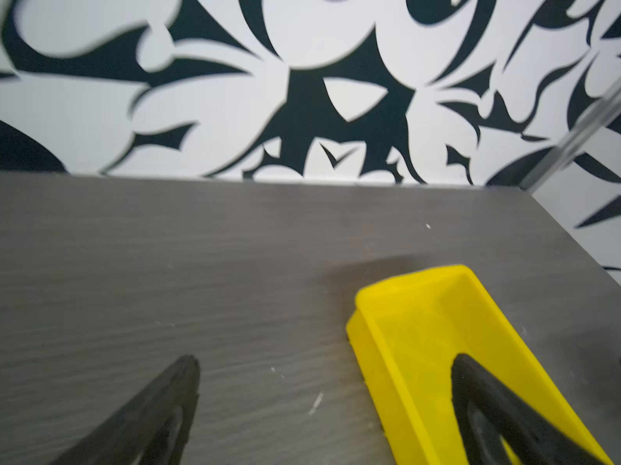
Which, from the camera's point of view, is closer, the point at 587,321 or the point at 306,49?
the point at 306,49

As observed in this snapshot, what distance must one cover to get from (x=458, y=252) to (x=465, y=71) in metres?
0.317

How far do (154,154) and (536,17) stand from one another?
2.255 ft

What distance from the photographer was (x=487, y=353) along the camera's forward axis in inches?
12.57

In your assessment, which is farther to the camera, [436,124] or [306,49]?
[436,124]

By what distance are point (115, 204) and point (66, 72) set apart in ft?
0.553

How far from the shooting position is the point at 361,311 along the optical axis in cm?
27.8

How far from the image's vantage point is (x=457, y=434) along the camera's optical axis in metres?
0.289

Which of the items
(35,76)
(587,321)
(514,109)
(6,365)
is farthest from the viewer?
(514,109)

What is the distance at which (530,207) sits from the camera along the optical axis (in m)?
0.691

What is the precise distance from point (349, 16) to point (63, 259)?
19.32 inches

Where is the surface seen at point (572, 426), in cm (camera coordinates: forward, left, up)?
(24.8, -25.2, -17.4)

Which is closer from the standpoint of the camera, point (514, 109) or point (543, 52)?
point (543, 52)

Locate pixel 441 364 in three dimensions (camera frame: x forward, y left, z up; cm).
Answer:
(33.4, -16.8, -15.7)

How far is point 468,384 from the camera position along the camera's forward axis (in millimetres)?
83

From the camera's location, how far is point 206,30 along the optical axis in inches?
13.75

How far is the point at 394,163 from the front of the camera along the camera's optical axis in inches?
23.01

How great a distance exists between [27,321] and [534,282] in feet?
2.488

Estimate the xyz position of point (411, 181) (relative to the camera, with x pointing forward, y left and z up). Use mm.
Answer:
(635, -250, 117)

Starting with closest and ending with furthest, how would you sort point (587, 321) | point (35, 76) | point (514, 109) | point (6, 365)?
point (6, 365)
point (35, 76)
point (587, 321)
point (514, 109)

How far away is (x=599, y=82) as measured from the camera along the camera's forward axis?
1.812 feet

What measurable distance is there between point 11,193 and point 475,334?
0.651 m

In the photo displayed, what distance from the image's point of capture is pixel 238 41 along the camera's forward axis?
366 millimetres
